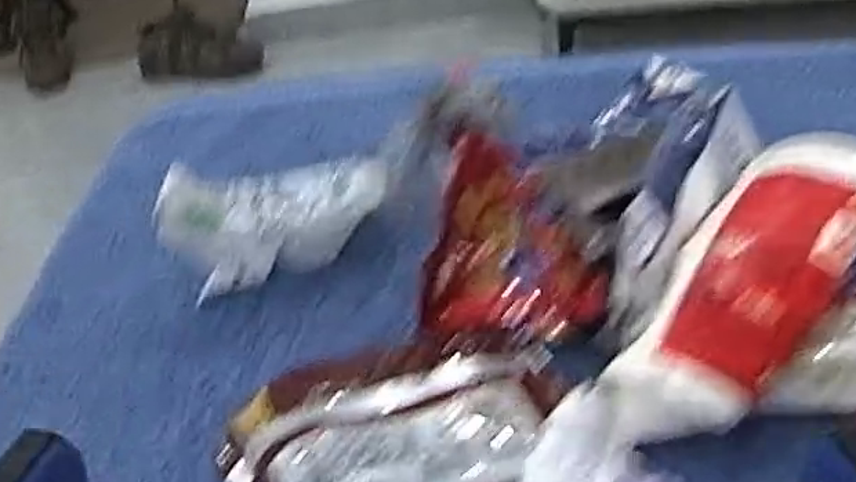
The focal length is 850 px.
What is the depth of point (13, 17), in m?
1.829
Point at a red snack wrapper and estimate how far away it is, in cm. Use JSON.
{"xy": [507, 270], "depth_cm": 32.3}
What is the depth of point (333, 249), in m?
0.386
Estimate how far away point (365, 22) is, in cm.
175.0
